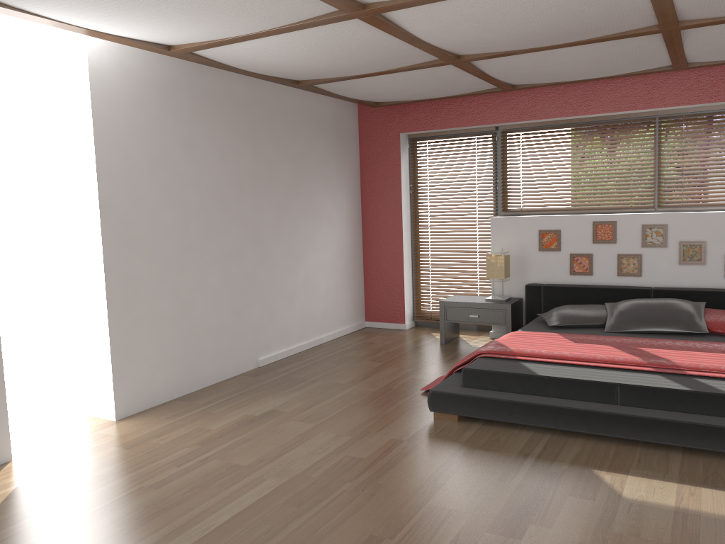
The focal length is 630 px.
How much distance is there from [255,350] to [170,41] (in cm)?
262

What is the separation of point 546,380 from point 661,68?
3.00 metres

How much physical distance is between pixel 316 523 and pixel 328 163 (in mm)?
4246

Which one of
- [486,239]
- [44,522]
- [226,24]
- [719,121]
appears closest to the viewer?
[44,522]

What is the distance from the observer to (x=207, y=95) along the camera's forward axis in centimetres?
482

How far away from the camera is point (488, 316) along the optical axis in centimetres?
580

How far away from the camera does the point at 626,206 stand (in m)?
5.79

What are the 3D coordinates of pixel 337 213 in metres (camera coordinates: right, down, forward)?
(-0.26, -0.61, 6.51)

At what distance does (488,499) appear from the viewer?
9.40 ft

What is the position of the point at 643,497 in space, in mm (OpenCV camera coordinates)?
(1268, 1016, 2829)

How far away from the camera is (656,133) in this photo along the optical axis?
5630 mm

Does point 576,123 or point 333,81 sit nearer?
point 333,81

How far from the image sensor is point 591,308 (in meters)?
5.17

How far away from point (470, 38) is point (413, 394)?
2.40 metres

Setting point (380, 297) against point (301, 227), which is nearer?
point (301, 227)

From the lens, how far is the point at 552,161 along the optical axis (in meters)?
6.07

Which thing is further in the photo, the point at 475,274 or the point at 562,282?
the point at 475,274

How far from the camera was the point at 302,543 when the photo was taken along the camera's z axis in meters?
2.54

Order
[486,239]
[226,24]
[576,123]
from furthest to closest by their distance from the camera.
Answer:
[486,239] > [576,123] > [226,24]

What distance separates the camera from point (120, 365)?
4.16 metres

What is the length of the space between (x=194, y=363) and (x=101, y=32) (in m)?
2.38

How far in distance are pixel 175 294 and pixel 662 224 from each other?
13.3 feet

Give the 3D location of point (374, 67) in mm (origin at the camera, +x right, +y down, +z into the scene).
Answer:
(90, -1480, 4549)
